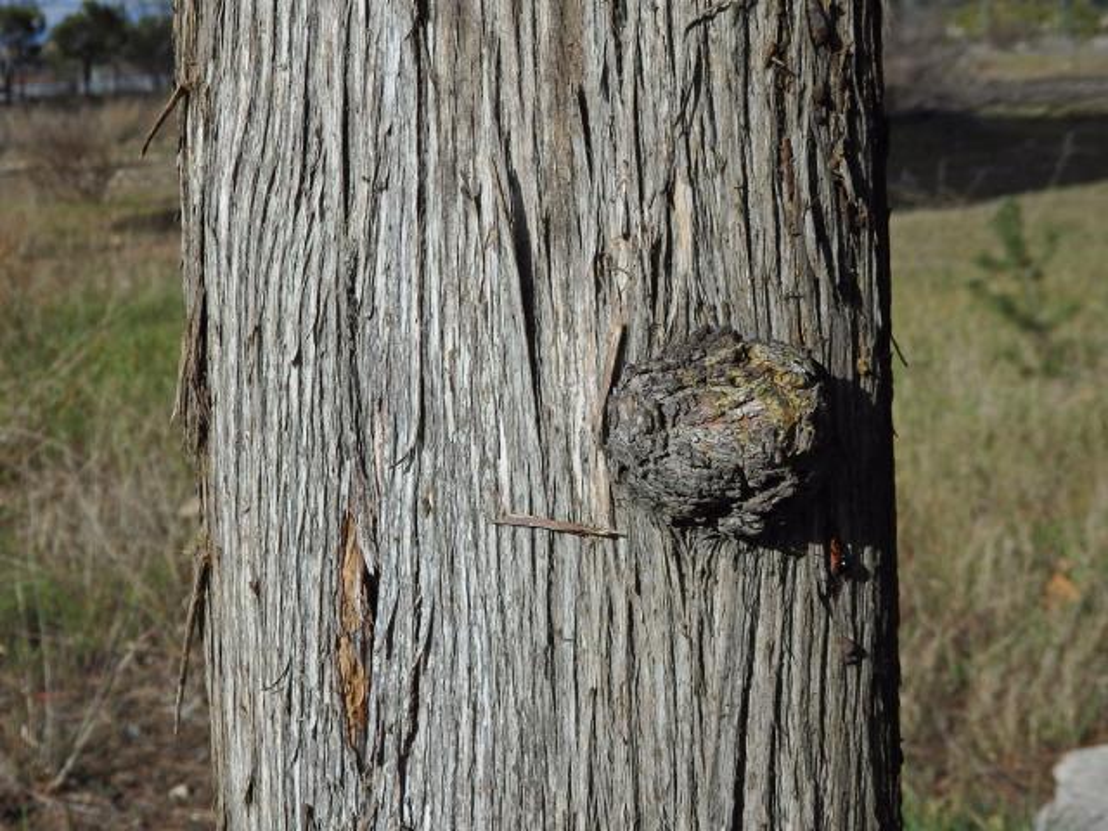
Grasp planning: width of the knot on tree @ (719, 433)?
Approximately 8.5 centimeters.
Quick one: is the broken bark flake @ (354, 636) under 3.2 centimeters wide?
Yes.
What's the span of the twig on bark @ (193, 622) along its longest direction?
Approximately 9.2 centimeters.
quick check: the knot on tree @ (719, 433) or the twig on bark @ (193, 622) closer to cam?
The knot on tree.
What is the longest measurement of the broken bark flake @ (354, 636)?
Approximately 10.2 centimeters.
